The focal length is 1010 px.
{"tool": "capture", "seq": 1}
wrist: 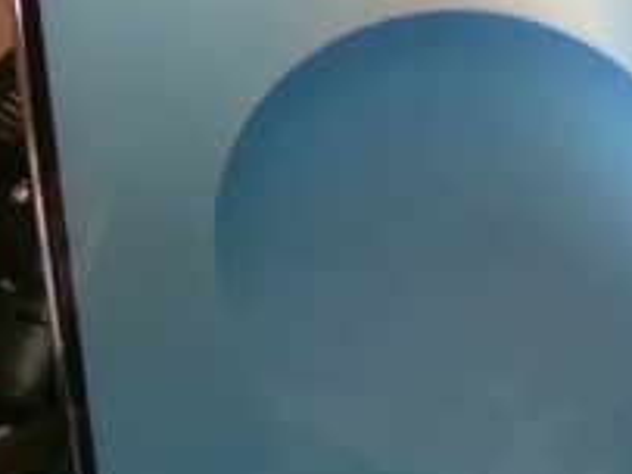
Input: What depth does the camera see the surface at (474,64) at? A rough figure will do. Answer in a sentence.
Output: The distance from the camera to the surface at (474,64) is 77 millimetres.
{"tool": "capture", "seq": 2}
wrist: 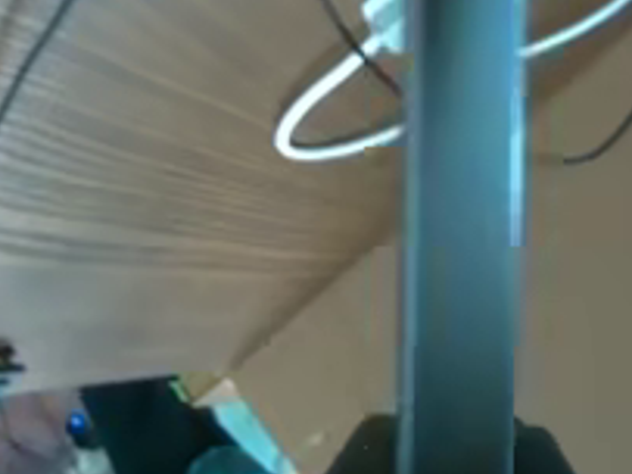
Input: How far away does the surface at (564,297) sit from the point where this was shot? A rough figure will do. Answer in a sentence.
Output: Looking through the camera, the surface at (564,297) is about 929 millimetres away.
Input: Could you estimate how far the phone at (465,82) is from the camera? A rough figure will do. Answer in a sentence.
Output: The distance between the lens and the phone at (465,82) is 66 millimetres.
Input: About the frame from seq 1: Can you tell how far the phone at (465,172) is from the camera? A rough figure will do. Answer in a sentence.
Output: Relative to the camera, the phone at (465,172) sits at a depth of 81 millimetres.
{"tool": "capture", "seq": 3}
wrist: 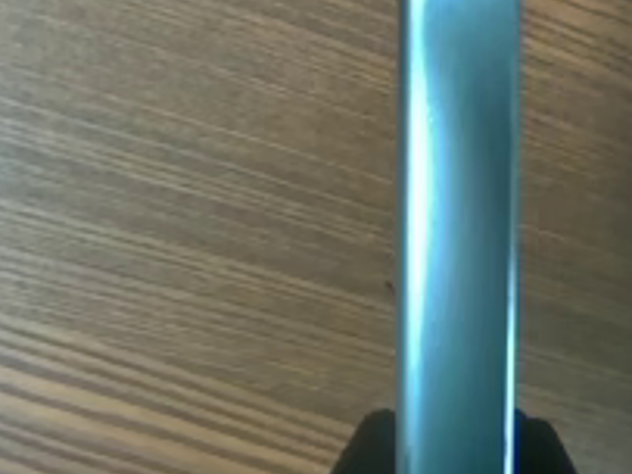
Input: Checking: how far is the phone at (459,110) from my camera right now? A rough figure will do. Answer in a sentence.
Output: The picture puts the phone at (459,110) at a depth of 65 millimetres.
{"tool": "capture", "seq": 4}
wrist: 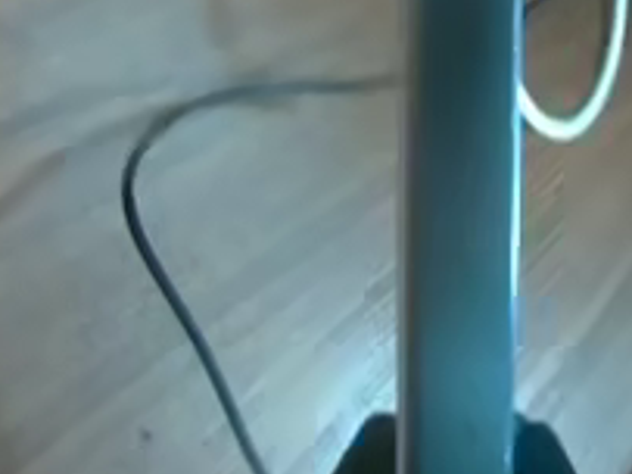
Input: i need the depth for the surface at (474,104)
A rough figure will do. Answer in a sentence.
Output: The surface at (474,104) has a depth from the camera of 66 millimetres.
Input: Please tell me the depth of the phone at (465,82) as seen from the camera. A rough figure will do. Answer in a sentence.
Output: Looking through the camera, the phone at (465,82) is about 66 millimetres away.
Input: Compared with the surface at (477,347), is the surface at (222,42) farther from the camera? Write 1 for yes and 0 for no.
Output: 1
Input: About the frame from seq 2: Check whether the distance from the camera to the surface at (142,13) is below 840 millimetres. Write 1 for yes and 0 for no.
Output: 1
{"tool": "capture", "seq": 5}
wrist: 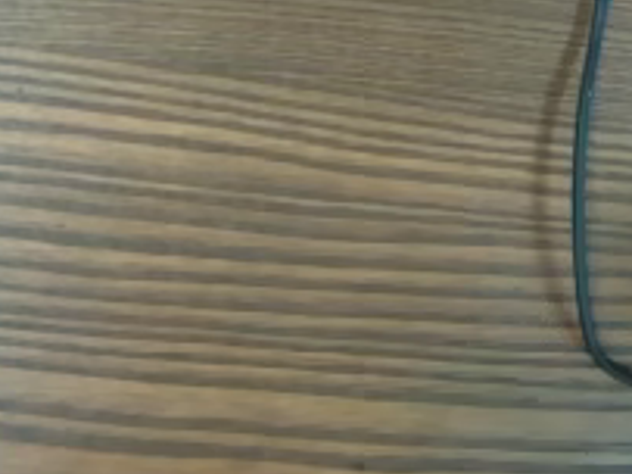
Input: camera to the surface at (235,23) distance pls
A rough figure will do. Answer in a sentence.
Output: Measured from the camera, the surface at (235,23) is 307 millimetres away.
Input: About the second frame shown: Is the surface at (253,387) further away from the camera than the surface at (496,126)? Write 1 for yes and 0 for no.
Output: 1
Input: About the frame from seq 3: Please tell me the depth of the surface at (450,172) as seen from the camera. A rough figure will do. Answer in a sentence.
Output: Seen from the camera, the surface at (450,172) lies at a depth of 66 millimetres.
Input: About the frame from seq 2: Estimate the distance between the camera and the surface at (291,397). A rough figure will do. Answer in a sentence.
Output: The surface at (291,397) lies at roughly 1037 millimetres from the camera.
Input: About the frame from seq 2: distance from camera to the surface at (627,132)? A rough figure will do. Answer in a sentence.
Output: The distance between the lens and the surface at (627,132) is 915 millimetres.
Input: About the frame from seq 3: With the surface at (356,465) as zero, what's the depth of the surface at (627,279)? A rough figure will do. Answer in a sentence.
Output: The depth gap between the surface at (356,465) and the farther surface at (627,279) is 200 millimetres.
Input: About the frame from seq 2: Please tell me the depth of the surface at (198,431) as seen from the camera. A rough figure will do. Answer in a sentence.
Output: From where the picture was taken, the surface at (198,431) is about 1487 millimetres away.
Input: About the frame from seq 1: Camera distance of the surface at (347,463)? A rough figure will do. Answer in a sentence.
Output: The camera sees the surface at (347,463) at a depth of 93 millimetres.
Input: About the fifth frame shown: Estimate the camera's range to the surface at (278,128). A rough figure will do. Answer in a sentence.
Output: The camera sees the surface at (278,128) at a depth of 314 millimetres.
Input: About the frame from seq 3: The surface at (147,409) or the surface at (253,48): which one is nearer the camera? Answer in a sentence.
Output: Between the surface at (253,48) and the surface at (147,409), the nearer to the camera turns out to be the surface at (253,48).
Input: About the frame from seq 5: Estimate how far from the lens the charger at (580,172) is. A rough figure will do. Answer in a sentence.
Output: Relative to the camera, the charger at (580,172) sits at a depth of 329 millimetres.
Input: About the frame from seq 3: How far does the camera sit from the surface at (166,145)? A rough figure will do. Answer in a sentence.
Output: The range from the camera to the surface at (166,145) is 269 millimetres.
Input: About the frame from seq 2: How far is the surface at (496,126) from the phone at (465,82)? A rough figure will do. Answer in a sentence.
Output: The straight-line distance between the surface at (496,126) and the phone at (465,82) is 4 millimetres.
